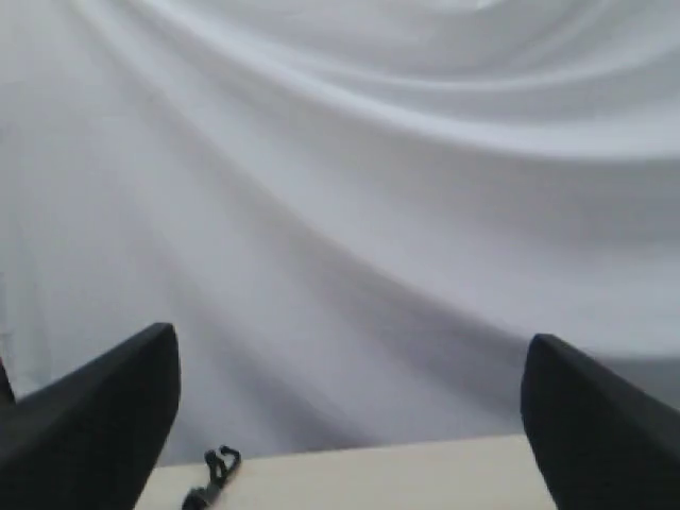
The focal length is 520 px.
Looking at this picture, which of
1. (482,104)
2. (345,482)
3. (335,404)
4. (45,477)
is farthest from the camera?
(335,404)

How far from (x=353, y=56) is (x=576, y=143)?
0.393 metres

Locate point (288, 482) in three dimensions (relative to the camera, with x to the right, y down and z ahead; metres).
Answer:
(-0.064, 0.311, 0.661)

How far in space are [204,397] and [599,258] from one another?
2.577 ft

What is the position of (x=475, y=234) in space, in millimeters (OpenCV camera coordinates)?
(236, -1, 910)

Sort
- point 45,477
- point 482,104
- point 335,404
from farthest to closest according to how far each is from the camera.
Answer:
point 335,404 → point 482,104 → point 45,477

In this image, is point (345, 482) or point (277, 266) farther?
point (277, 266)

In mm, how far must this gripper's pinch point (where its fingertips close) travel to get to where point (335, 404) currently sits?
938

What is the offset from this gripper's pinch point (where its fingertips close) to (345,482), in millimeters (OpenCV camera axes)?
(6, 266, 517)

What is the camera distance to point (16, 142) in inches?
40.32

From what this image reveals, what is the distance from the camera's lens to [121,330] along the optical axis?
1060 mm

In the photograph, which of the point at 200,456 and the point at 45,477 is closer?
the point at 45,477

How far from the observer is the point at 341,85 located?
90.0 centimetres

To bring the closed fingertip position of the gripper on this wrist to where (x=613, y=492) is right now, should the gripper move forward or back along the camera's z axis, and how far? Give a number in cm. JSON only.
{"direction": "back", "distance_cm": 3.6}

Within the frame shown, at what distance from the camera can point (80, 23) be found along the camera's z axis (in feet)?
3.145

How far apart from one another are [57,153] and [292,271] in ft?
1.658

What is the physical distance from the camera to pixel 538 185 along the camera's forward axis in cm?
87.7

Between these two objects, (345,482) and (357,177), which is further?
(357,177)

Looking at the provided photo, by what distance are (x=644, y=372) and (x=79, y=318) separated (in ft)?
3.462

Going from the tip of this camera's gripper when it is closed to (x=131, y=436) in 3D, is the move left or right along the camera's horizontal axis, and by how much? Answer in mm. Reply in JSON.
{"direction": "left", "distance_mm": 40}

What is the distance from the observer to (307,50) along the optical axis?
0.904 metres

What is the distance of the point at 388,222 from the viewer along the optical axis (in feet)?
3.037

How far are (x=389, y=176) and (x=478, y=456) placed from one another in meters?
0.465

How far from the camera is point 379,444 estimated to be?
3.295 feet

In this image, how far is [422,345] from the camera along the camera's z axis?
3.148 feet

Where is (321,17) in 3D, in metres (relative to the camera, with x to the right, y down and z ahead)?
(-0.030, -0.364, 0.882)

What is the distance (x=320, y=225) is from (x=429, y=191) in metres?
0.202
